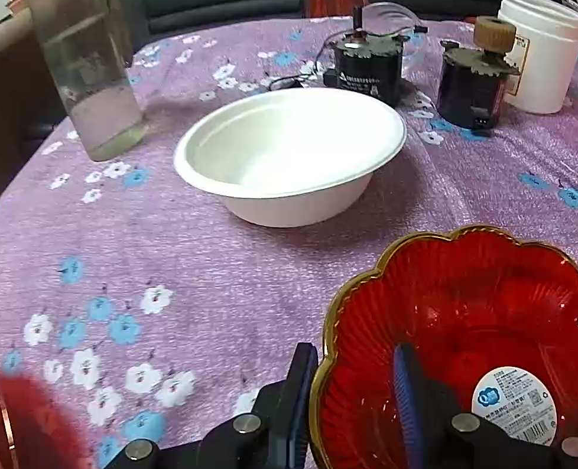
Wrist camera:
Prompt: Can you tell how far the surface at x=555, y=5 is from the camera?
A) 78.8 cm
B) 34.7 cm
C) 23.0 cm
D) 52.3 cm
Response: C)

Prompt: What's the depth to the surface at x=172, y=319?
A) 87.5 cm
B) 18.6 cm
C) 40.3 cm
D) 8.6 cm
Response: B)

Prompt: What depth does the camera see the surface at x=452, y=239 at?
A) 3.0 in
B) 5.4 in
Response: B)

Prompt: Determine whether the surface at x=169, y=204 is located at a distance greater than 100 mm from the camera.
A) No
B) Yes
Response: B)

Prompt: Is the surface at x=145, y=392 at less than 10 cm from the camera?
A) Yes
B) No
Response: B)

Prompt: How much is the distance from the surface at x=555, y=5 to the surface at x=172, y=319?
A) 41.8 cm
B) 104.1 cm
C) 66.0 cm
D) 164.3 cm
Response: A)

